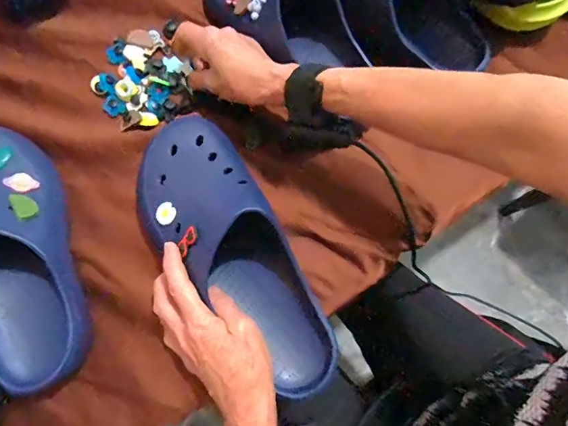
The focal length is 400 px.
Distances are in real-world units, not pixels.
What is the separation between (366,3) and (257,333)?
14.42 inches

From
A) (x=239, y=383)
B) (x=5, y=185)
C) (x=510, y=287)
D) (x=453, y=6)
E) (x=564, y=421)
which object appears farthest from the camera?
(x=510, y=287)

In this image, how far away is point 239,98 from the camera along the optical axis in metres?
0.396

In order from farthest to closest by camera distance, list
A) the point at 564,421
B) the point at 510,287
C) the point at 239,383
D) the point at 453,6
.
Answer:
1. the point at 510,287
2. the point at 453,6
3. the point at 239,383
4. the point at 564,421

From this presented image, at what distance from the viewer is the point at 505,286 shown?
1.046 metres

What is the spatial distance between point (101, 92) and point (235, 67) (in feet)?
0.595

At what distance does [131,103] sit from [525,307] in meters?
1.044

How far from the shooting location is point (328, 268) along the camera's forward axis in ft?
1.365

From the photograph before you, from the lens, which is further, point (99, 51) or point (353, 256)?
point (99, 51)

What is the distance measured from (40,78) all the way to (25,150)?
12.3cm

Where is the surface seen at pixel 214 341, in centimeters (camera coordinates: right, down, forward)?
(-5.7, 10.5, 32.3)

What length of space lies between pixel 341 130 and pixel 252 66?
0.106m

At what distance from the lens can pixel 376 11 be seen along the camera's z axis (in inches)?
17.17

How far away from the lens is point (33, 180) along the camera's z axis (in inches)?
14.96

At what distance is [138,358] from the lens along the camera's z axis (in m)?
0.392

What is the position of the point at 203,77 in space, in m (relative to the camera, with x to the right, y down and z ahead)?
(-0.086, -0.146, 0.426)

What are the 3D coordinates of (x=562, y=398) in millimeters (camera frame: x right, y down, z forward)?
(153, 102, 223)

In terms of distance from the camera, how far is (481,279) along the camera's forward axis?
1057mm

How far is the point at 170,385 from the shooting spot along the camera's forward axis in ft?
1.283

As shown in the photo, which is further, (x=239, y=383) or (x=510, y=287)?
(x=510, y=287)

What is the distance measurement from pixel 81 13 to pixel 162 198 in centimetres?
29.0

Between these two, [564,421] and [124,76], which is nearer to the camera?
[564,421]

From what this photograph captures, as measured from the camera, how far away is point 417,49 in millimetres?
440
